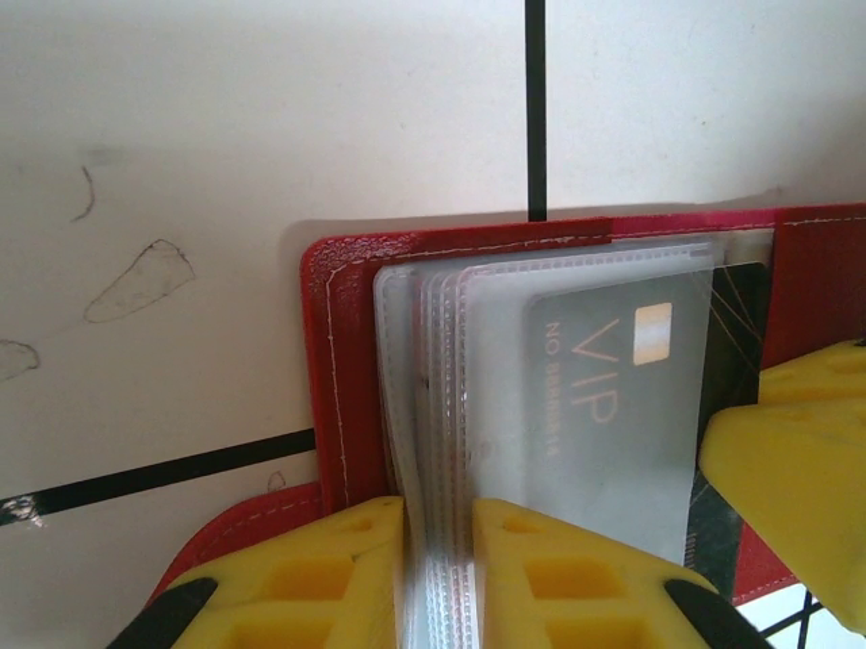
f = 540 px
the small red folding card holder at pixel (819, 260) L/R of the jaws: Right
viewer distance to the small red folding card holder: 12.1 centimeters
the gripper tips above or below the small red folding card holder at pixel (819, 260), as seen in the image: Below
